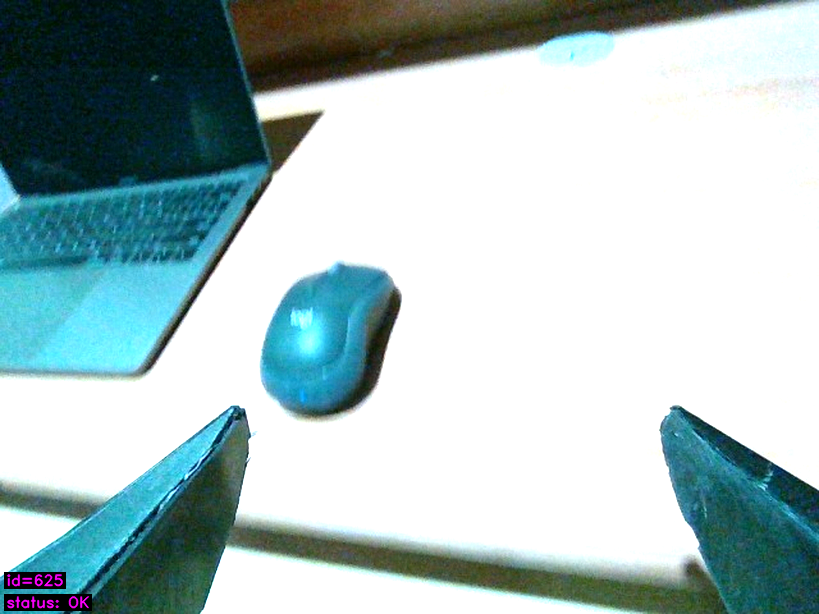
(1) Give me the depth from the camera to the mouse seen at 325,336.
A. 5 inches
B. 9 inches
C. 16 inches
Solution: B
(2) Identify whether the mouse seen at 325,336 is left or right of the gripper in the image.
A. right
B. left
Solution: B
